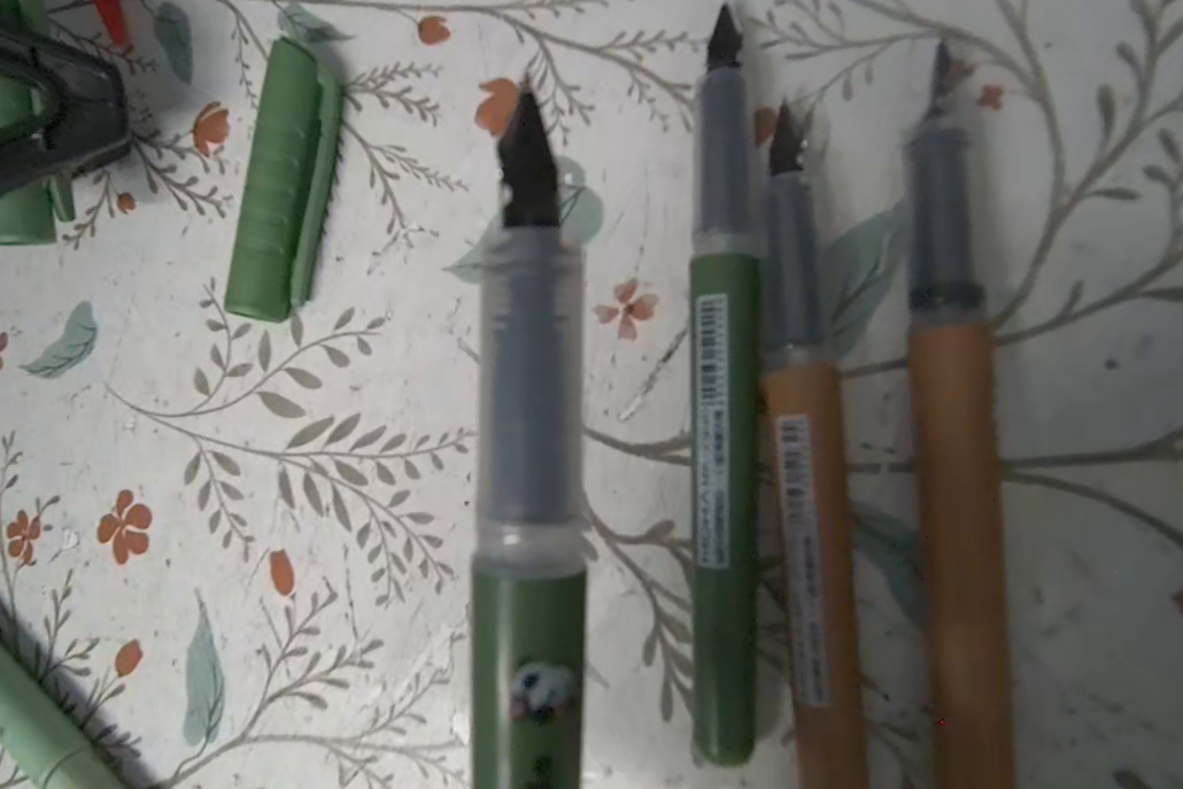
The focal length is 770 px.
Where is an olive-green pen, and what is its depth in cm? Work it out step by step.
Position in the image: (726, 232)
Endpoints: (719, 764), (729, 12)
Size in the image = √((729 − 719)² + (764 − 12)²) = 752 px
Actual size ≈ 12.2 cm
Depth = focal length × actual size / size in the image = 770 × 12.2 / 752 = 12.5 cm
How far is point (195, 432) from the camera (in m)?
0.18
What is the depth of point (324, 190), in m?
0.17
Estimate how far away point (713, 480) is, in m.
0.13
